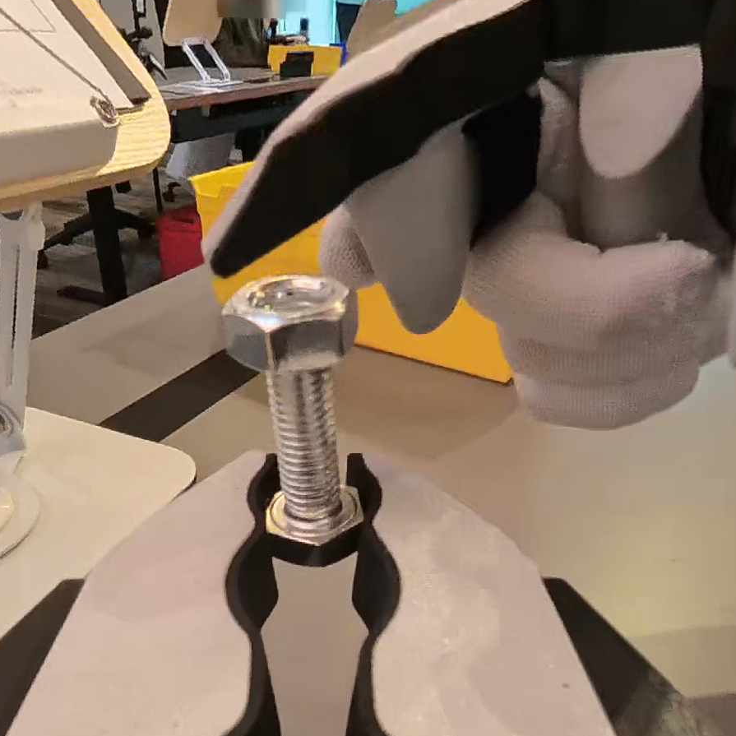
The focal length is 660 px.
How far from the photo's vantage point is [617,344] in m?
0.180

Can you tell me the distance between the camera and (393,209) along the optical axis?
0.505ft

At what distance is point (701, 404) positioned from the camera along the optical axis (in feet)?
1.608

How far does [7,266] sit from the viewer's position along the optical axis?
0.321 m

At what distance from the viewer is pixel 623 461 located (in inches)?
16.17

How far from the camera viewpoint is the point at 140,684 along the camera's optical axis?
69 mm

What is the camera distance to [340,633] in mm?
267

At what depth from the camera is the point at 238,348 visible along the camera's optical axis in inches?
3.63

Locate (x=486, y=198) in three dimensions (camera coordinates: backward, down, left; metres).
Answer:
(-0.179, -0.038, -0.027)

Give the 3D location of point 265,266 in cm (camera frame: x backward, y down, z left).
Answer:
(-54.4, -7.2, 8.4)

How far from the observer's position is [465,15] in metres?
0.163
